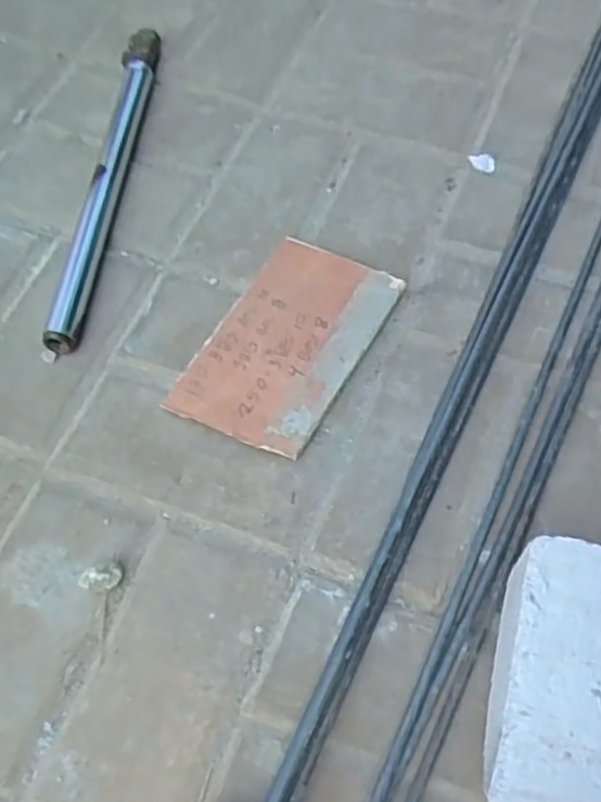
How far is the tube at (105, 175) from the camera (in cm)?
66.9
